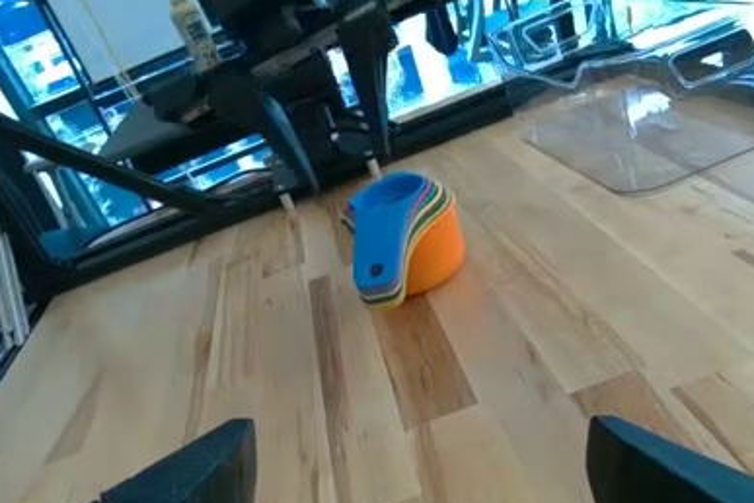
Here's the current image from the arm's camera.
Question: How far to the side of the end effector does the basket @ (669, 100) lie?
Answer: The off-center distance of the basket @ (669, 100) from the gripper centerline is 0.207 m to the right.

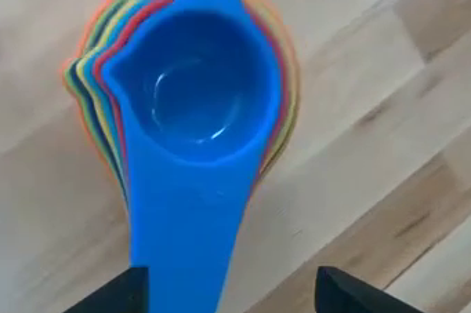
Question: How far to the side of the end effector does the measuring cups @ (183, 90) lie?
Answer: The off-center distance of the measuring cups @ (183, 90) from the gripper centerline is 0.015 m to the left.

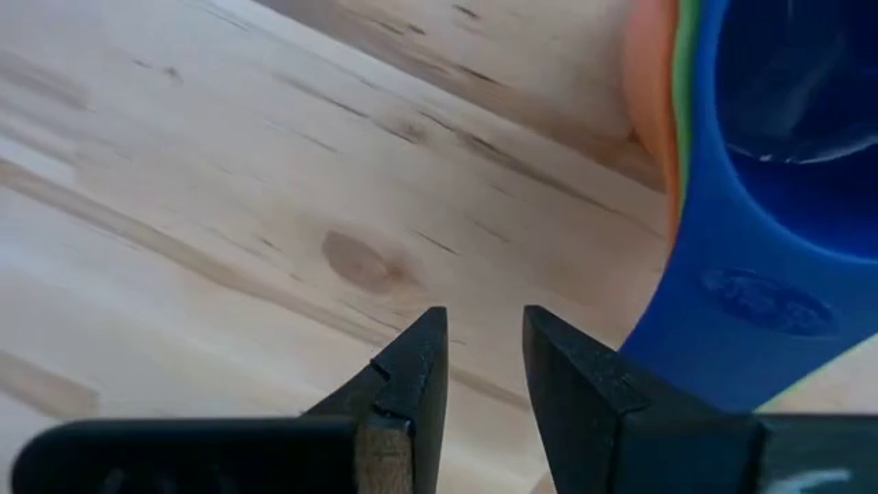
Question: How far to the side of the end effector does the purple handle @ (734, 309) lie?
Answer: The off-center distance of the purple handle @ (734, 309) from the gripper centerline is 0.040 m to the right.

